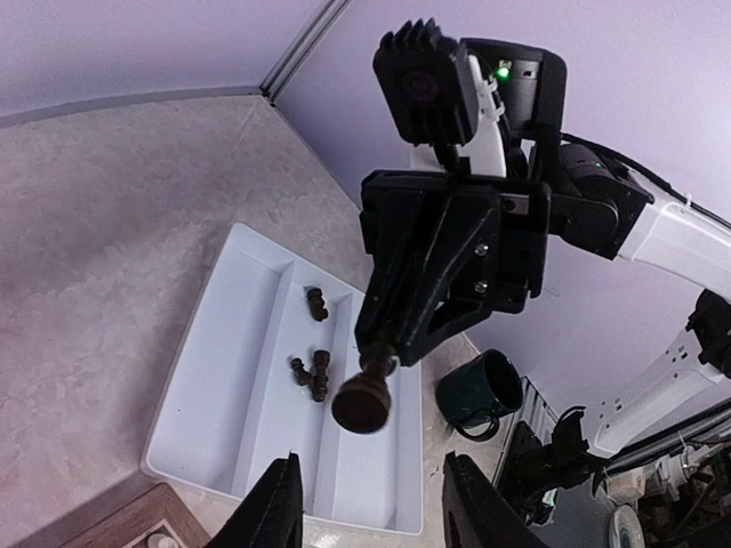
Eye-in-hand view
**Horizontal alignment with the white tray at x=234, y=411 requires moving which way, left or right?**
Looks like left.

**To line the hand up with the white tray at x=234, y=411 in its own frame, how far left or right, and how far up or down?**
You'd move 4.6 in to the left and 6.6 in down.

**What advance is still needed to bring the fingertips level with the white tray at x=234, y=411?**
Looks like 7.2 in.

